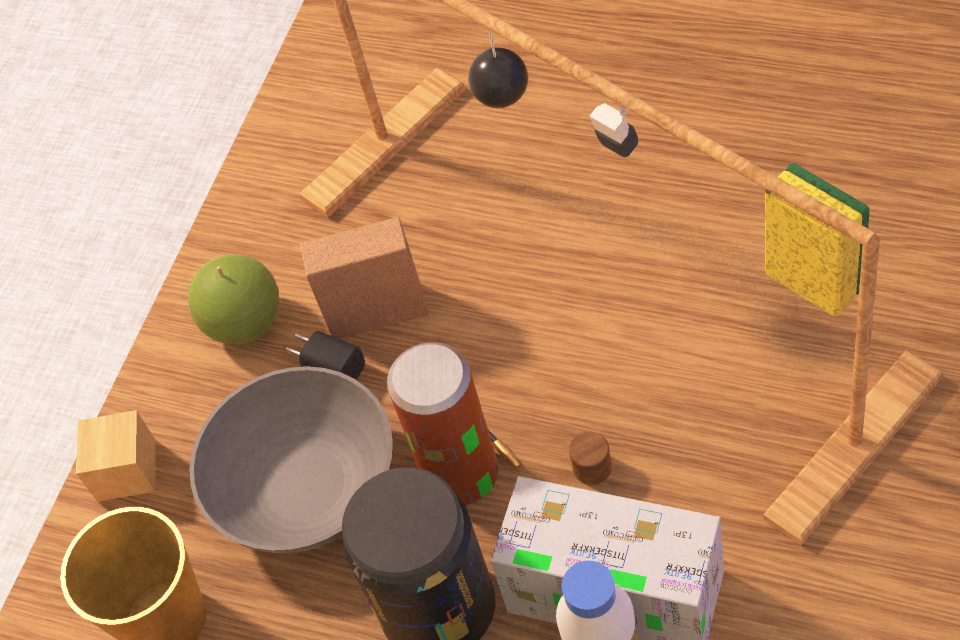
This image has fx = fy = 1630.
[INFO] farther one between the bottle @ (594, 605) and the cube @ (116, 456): The cube.
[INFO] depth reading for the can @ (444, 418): 102.0cm.
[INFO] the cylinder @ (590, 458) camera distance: 109.5cm.
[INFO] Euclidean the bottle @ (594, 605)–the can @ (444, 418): 16.6cm.
